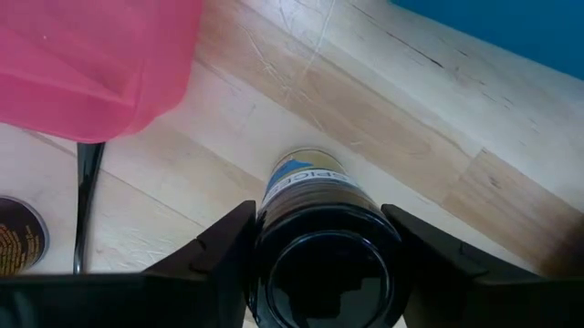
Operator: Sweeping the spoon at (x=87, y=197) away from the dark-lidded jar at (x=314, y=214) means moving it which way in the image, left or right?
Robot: Left.
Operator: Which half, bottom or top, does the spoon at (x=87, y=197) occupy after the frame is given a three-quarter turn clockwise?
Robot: Bottom.
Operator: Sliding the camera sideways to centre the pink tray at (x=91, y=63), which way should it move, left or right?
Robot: Left.
